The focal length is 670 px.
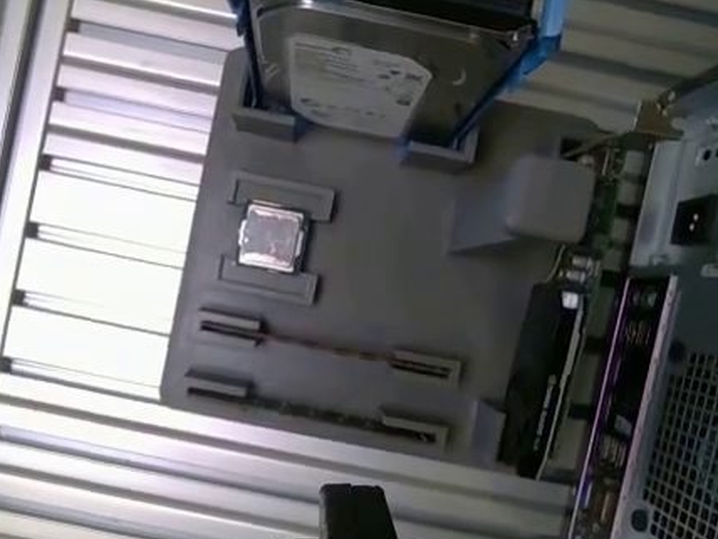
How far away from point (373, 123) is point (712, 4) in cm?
22.0

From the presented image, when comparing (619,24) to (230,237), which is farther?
(619,24)

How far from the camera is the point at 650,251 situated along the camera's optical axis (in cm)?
38.1

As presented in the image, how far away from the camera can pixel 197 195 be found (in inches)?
14.61

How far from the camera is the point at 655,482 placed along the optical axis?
0.314m

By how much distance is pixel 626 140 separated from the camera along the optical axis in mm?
285

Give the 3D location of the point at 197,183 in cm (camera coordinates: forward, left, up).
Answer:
(37.2, 9.2, 4.8)

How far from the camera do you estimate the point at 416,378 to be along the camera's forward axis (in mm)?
356

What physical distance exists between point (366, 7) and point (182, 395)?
0.221 meters

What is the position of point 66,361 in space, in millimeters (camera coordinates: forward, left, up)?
(364, 167, -53)

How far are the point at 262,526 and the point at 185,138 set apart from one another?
226 millimetres

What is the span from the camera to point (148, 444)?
0.367 m

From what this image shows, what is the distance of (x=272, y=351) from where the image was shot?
365mm

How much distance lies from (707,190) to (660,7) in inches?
4.70

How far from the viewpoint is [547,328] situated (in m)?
0.318

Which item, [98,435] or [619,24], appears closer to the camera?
[98,435]

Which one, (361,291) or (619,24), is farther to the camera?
(619,24)

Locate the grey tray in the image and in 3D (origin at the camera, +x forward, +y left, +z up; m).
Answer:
(440, 311), at (0.375, -0.045, -0.024)
